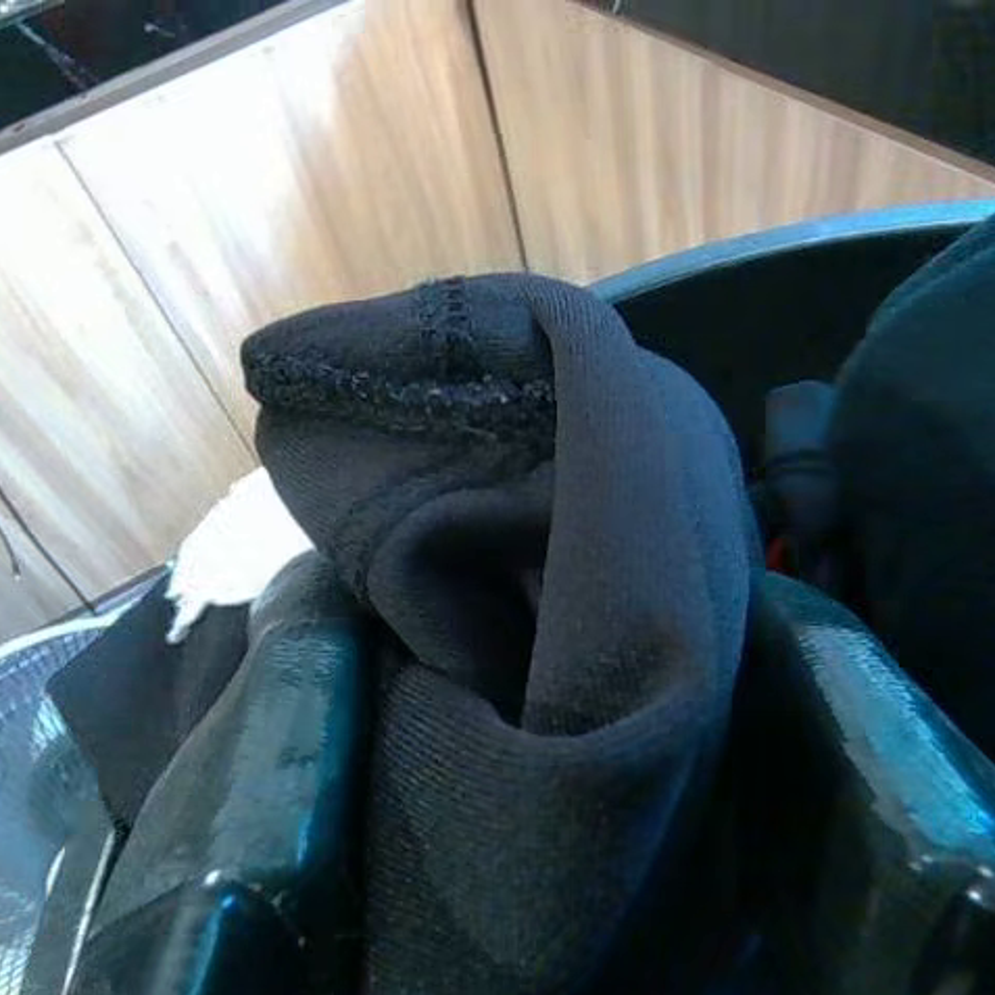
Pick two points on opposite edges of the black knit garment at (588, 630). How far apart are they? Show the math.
Actual size ≈ 3.2 cm
Opposite edges: (379, 671), (745, 600)
Size in the image = √((745 - 379)² + (671 - 600)²) = 373 px
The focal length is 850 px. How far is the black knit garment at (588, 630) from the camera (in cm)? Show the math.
Depth = focal length · actual size / size in the image = 850 · 3.2 / 373 = 7.3 cm
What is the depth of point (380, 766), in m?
0.069
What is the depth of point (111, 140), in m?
0.848
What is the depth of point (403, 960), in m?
0.062
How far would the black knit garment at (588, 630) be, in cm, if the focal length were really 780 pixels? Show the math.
Depth = focal length · actual size / size in the image = 780 · 3.2 / 373 = 6.7 cm
